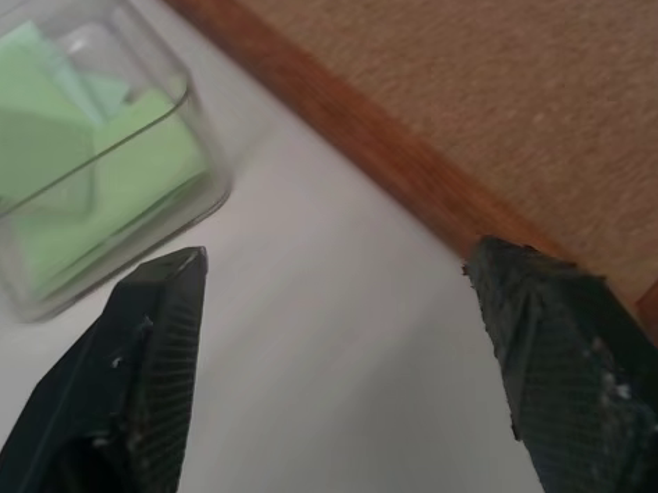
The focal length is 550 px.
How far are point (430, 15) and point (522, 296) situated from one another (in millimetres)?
181

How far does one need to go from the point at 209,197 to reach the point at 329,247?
0.051 metres

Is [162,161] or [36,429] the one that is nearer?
[36,429]

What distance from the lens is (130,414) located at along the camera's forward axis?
61mm

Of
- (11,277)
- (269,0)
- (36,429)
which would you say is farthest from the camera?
(269,0)

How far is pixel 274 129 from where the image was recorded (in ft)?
0.729

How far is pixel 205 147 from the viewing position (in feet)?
0.675

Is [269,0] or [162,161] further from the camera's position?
[269,0]

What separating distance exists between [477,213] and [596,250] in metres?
0.037

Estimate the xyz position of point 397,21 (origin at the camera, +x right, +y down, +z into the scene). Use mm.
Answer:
(29, -97, 232)

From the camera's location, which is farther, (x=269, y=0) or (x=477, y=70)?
(x=269, y=0)

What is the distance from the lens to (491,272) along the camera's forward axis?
9.8 cm

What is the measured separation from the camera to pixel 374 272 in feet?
0.619

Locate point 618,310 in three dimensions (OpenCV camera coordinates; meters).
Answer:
(0.037, 0.008, 0.072)

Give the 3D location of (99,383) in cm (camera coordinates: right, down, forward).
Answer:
(-2.7, 1.6, 6.3)

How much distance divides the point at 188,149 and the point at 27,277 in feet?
0.241

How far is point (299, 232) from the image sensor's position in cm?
20.0

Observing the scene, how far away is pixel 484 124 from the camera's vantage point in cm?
20.0

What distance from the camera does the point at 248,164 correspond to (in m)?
0.217

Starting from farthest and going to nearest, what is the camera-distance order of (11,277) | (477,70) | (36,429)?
(477,70), (11,277), (36,429)

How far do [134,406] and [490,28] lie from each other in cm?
21.3

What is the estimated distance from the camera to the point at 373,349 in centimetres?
17.7

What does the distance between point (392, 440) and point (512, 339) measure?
8.5 cm
